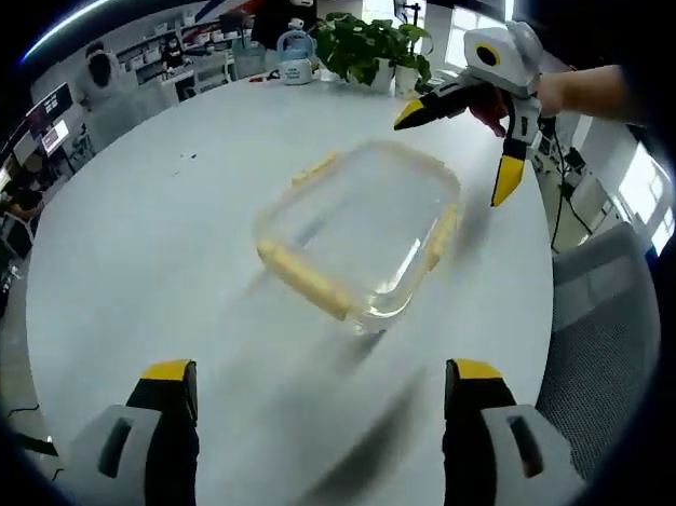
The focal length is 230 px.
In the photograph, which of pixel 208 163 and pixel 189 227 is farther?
pixel 208 163

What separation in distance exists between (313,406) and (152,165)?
0.483 meters

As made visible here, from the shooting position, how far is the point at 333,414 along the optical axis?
0.434ft

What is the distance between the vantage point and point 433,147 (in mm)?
376

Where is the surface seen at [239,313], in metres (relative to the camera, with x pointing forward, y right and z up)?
(0.173, -0.082, -0.050)

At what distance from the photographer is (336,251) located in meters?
0.216

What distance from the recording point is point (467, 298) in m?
0.194

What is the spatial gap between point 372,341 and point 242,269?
13.0 centimetres

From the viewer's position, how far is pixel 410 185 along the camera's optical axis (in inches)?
11.39

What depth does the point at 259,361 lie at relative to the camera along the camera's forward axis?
0.152 m

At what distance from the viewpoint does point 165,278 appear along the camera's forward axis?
184 millimetres

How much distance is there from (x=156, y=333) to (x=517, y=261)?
16.08 inches

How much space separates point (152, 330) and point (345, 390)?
179mm

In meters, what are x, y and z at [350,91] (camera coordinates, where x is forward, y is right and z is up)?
(0.582, 0.043, 0.504)

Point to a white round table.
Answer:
(151,244)

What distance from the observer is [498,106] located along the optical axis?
0.608 feet

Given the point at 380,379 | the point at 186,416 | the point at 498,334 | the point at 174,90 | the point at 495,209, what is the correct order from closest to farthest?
the point at 186,416
the point at 380,379
the point at 498,334
the point at 495,209
the point at 174,90

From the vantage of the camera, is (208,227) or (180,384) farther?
(208,227)
